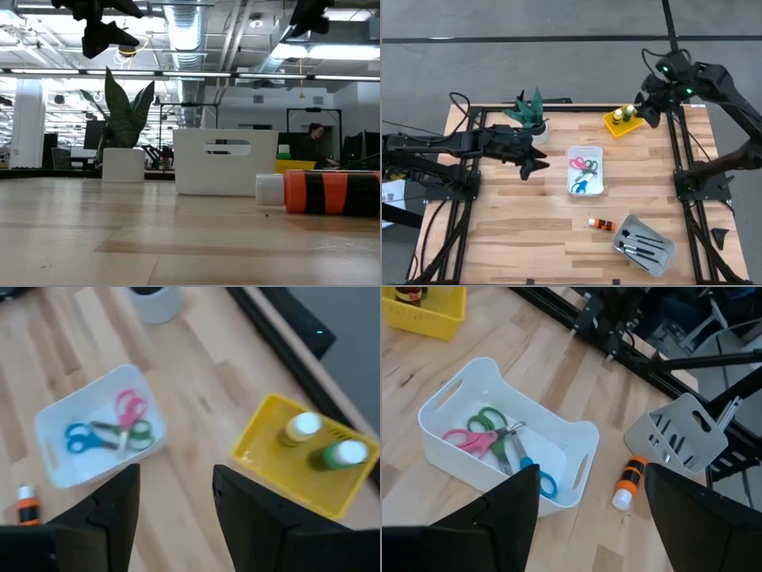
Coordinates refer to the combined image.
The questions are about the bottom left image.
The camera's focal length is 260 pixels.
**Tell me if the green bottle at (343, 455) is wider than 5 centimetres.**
No

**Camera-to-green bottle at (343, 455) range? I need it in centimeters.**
29.1

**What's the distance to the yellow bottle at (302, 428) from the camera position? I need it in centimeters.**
30.7

